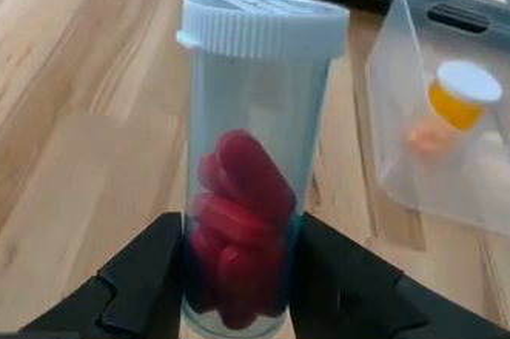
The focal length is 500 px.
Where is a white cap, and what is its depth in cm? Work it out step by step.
Position in the image: (248, 25)
Opposite edges: (183, 22), (346, 31)
Size in the image = √((346 - 183)² + (31 - 22)²) = 163 px
True size ≈ 2.7 cm
Depth = focal length × true size / size in the image = 500 × 2.7 / 163 = 8.3 cm
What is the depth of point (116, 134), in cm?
35.1
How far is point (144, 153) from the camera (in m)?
0.345
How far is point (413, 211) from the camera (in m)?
0.364
